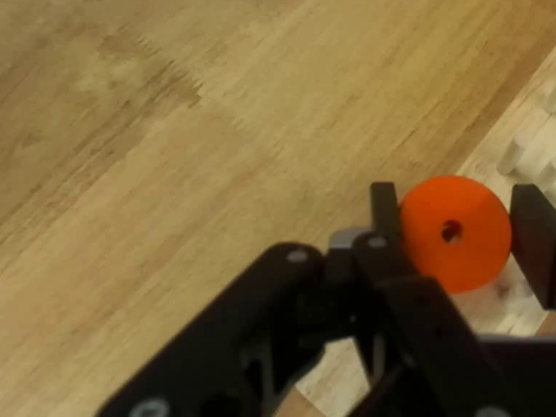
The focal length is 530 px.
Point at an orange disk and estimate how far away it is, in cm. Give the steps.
Position in the image: (453, 212)
Endpoints: (448, 176), (465, 290)
Span in pixels = √((465 − 448)² + (290 − 176)²) = 115 px
Real span ≈ 3.6 cm
Depth = focal length × real span / span in pixels = 530 × 3.6 / 115 = 16.6 cm
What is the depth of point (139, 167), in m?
0.22
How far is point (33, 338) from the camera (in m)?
0.19
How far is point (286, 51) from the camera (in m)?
0.24
